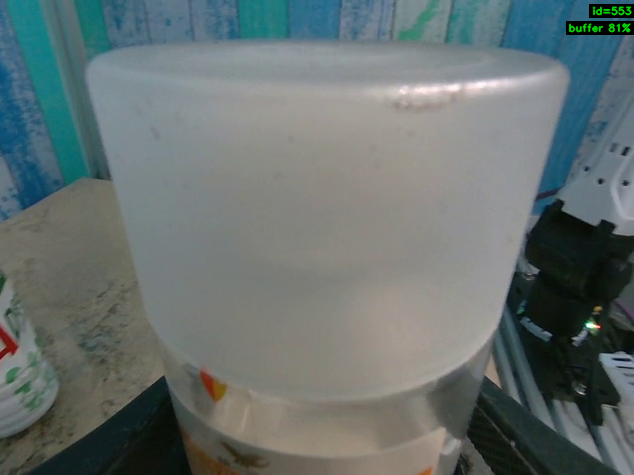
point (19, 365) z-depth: 29.1 cm
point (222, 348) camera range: 5.3 cm
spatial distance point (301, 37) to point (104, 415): 56.9 cm
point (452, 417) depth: 6.3 cm
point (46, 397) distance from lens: 32.2 cm
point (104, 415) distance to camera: 33.0 cm
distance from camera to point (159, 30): 65.0 cm
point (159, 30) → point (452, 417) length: 75.9 cm
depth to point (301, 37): 61.0 cm
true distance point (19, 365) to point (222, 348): 33.1 cm
